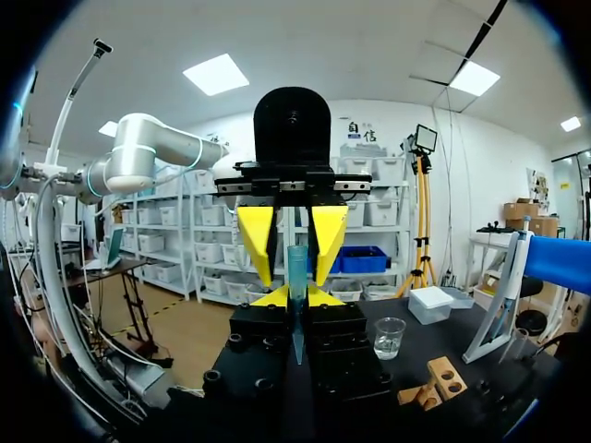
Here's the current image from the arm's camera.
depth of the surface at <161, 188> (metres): 2.27
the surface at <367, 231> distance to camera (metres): 1.66
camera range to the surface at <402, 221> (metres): 1.93
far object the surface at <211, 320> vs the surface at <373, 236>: surface at <373, 236>
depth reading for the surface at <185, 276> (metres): 2.07
